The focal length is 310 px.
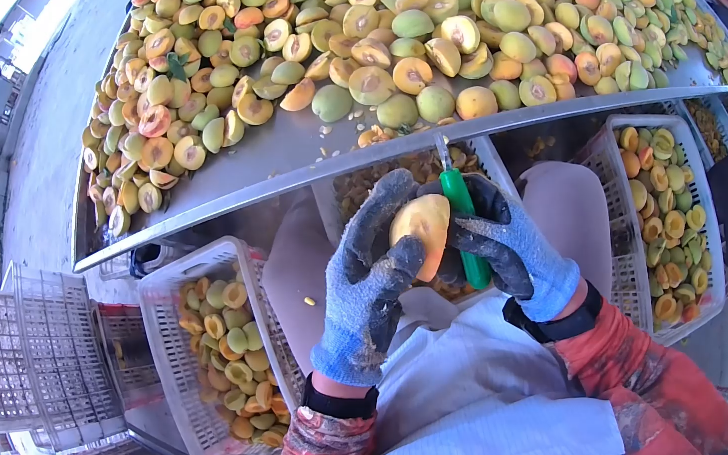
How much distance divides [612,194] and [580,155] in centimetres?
19.0

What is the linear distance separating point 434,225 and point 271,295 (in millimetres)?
362

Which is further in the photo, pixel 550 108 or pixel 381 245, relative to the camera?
pixel 550 108

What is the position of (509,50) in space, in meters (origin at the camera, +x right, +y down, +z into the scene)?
(0.228, -0.279, 0.383)

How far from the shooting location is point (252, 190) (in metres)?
0.405

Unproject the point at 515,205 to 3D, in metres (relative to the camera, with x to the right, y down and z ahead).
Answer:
(0.124, -0.018, 0.229)

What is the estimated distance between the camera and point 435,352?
0.351 m

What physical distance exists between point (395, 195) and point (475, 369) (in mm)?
217

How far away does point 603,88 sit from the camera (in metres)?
0.383

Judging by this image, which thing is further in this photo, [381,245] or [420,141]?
[420,141]

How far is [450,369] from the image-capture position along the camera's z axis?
0.308 metres

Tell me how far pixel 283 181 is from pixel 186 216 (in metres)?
0.182

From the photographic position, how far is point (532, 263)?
0.685ft

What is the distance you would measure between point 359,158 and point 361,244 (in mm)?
188

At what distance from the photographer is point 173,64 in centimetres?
45.1

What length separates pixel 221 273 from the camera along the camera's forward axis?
0.739 meters

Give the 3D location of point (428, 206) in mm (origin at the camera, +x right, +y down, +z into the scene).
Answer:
(47, -15, 221)

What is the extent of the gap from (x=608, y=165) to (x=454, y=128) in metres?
0.475

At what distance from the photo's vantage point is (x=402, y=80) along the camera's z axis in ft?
1.379

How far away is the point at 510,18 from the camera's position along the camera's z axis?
0.381 metres
